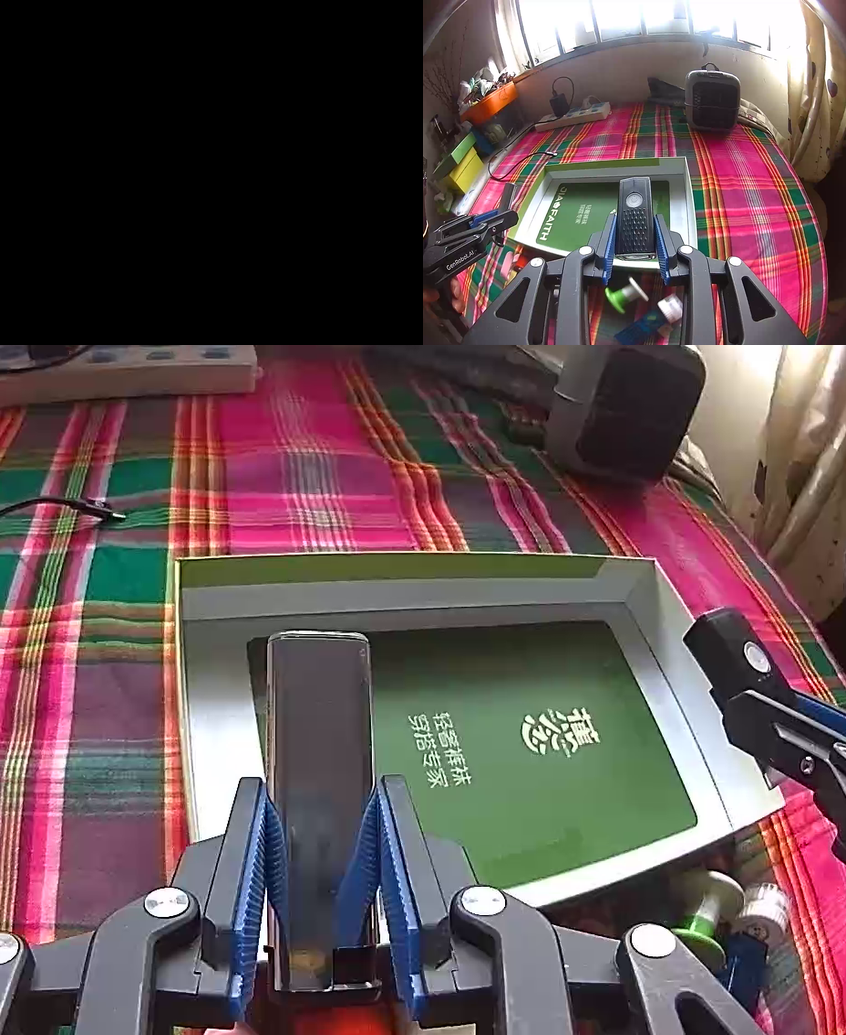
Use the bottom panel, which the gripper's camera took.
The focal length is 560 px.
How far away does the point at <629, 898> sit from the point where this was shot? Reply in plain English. The distance from the camera to the point at <629, 898> is 20.5 cm.
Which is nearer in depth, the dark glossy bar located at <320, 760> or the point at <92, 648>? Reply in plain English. From the camera's viewpoint, the closer of the dark glossy bar located at <320, 760> and the point at <92, 648> is the dark glossy bar located at <320, 760>.
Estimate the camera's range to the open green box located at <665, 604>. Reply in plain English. The camera's distance to the open green box located at <665, 604> comes out to 28.0 cm.
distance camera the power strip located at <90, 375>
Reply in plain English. The camera sees the power strip located at <90, 375> at a depth of 29.1 cm.
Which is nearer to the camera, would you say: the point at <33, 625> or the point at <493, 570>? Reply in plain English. Between the point at <33, 625> and the point at <493, 570>, the one that comes first in depth is the point at <33, 625>.
